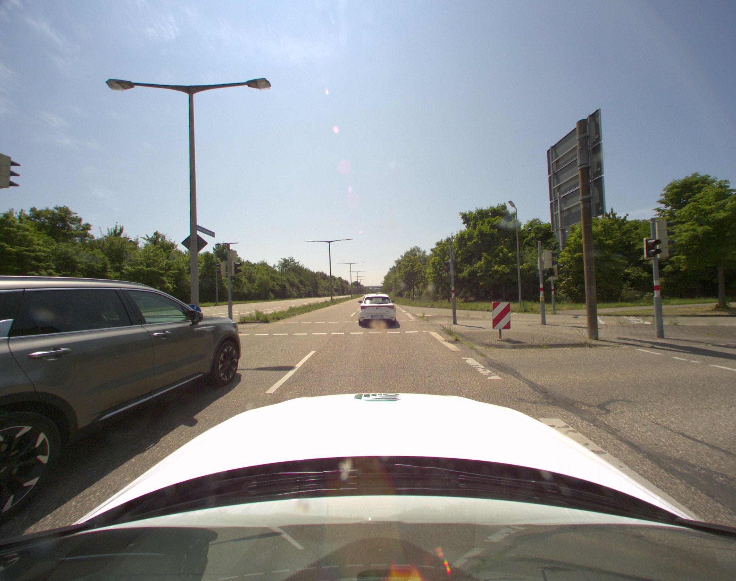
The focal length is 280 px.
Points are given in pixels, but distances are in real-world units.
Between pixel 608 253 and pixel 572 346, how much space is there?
24438mm

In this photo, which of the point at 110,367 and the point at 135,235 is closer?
the point at 110,367

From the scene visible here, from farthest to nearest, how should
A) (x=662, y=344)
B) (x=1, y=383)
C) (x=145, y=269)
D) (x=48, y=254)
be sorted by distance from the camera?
1. (x=145, y=269)
2. (x=48, y=254)
3. (x=662, y=344)
4. (x=1, y=383)

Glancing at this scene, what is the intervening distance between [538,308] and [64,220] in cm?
5097

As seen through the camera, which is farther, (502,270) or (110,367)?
(502,270)

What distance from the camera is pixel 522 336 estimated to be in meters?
8.19

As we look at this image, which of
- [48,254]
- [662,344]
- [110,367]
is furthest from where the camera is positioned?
[48,254]

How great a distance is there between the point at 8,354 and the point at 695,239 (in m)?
24.7

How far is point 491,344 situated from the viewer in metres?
7.33

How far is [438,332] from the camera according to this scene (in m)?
10.1

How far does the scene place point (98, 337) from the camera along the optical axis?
2.54 m

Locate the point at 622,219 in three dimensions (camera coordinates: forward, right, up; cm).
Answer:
(2971, 2689, 745)

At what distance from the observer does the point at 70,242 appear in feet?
105

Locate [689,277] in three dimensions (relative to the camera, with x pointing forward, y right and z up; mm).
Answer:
(23621, 27118, 952)

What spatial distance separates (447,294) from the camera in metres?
39.1

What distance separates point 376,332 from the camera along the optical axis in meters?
10.2

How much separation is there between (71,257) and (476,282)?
138 ft

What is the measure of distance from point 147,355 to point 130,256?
4079cm

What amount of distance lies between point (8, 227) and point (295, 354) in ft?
117

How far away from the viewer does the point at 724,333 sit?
8344 mm

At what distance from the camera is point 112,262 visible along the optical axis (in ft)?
105

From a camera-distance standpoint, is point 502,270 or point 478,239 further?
point 478,239

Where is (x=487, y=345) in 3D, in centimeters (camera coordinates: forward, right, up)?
(742, 307, -150)
